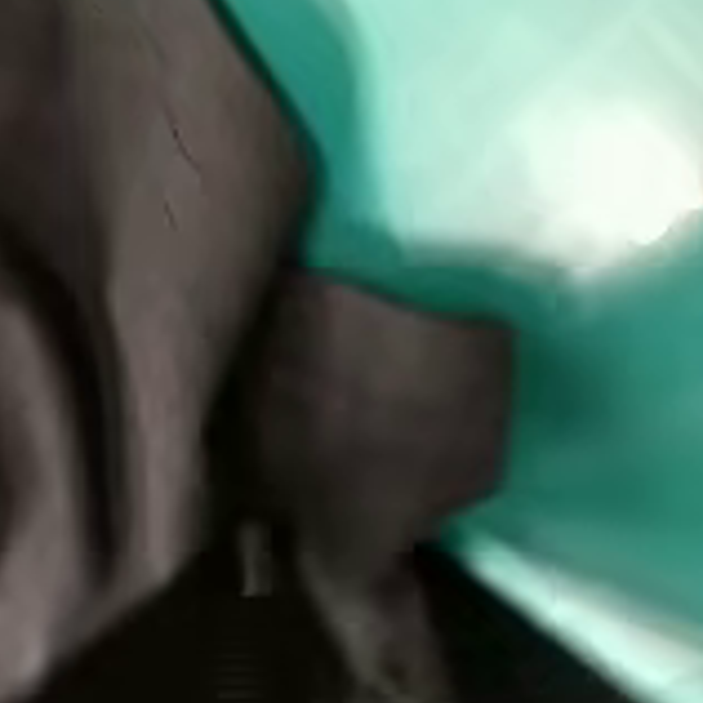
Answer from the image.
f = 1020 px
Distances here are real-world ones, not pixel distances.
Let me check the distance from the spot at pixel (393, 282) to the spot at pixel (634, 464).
3.9 cm
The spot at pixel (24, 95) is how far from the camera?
14.2 cm
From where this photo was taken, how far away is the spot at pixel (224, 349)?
13.5 cm
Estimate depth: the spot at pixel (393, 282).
13.4 cm
